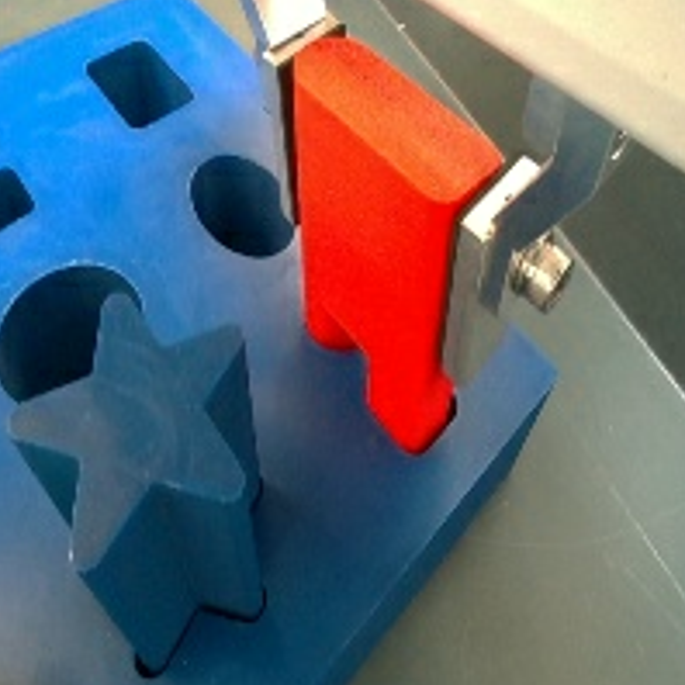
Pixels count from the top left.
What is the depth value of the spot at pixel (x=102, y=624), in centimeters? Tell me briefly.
12.4cm.
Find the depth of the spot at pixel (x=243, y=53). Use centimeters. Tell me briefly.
That's 23.8cm.
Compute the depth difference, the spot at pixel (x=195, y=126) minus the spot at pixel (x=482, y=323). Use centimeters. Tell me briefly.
By about 9.9cm.
